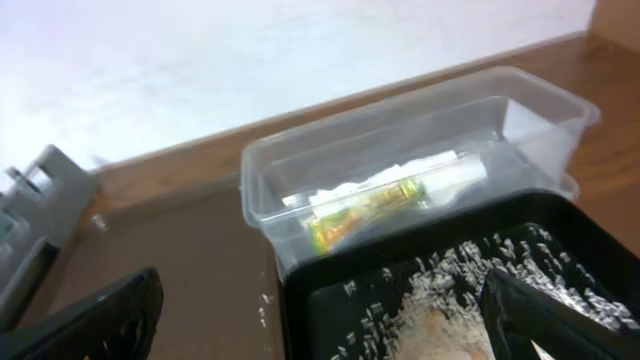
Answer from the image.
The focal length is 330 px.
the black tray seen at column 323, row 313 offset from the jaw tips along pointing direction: 15.3 cm.
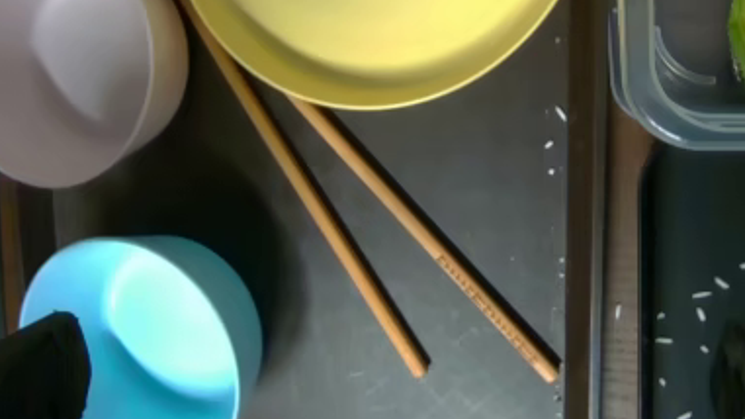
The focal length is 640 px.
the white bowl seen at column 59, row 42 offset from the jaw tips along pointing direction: 24.8 cm.
